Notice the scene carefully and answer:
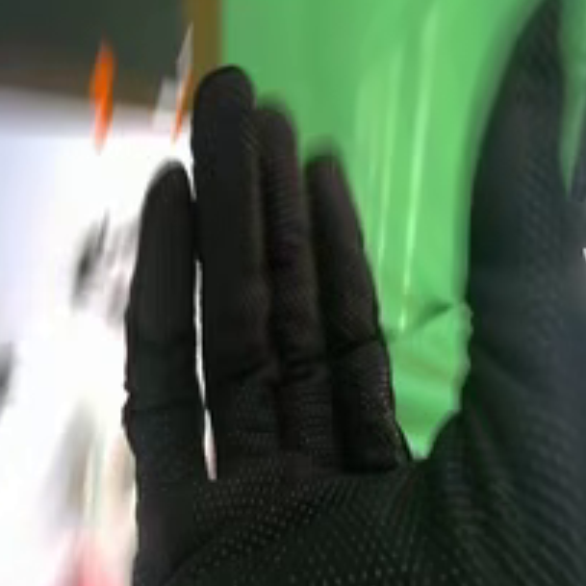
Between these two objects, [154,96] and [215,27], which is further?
[215,27]

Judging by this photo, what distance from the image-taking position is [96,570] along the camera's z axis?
0.22 m

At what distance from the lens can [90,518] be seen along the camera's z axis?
21.7 centimetres

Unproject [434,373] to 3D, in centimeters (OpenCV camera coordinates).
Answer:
(61.0, 19.6, 141.1)

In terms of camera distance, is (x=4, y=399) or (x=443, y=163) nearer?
(x=4, y=399)

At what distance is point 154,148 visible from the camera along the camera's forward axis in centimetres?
28.0

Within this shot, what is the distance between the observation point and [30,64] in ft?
0.53

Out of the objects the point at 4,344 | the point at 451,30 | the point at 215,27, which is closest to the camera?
the point at 4,344

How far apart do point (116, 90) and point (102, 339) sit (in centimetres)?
9.9

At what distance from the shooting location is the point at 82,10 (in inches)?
7.58

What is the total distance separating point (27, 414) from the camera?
16.8cm

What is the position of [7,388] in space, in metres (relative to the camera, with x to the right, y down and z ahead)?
(-0.140, 0.026, 0.157)

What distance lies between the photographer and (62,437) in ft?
0.63

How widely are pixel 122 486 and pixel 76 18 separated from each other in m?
0.19

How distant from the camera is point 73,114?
190 mm

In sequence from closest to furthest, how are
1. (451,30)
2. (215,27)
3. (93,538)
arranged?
(93,538), (215,27), (451,30)

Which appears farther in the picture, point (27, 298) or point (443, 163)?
point (443, 163)

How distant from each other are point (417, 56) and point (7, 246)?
1212 mm

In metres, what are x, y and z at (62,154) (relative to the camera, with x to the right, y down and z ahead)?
(-0.132, -0.044, 0.183)

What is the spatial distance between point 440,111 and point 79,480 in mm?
1254

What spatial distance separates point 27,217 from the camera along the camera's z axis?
0.16 metres

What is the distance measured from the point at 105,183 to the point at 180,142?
116 mm

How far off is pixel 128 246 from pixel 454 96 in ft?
3.98
